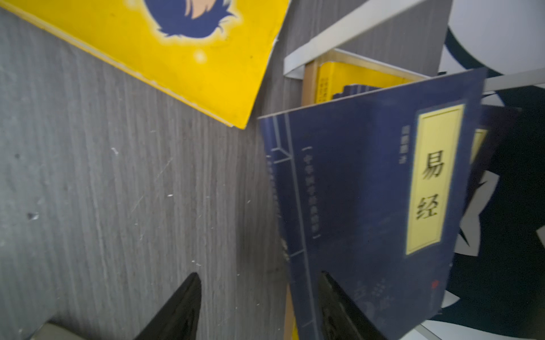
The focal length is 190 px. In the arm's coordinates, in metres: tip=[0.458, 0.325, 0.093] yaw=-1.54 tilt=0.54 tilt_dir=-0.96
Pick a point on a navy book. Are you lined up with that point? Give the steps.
Navy book: at (369, 206)
Spot straight below the gripper: (218, 221)
Gap right in the picture ≈ 0.074 m
Gap up in the picture ≈ 0.025 m
Picture right, in the arm's axes = (cos(yaw), sin(yaw)) = (cos(-1.54), sin(-1.54)) = (0.031, -1.000)
Picture up, in the arm's axes = (-sin(yaw), cos(yaw)) = (1.000, 0.031)
Move = gap right × picture right + gap up × picture up = 0.074 × (0.031, -1.000) + 0.025 × (1.000, 0.031) = (0.027, -0.073) m
Target = tip + move = (0.458, 0.325) + (0.027, -0.073) = (0.485, 0.252) m
Length of the move = √(0.027² + (-0.073)²) = 0.078 m
Lined up (within 0.02 m)? 0.078 ≥ 0.02, so no
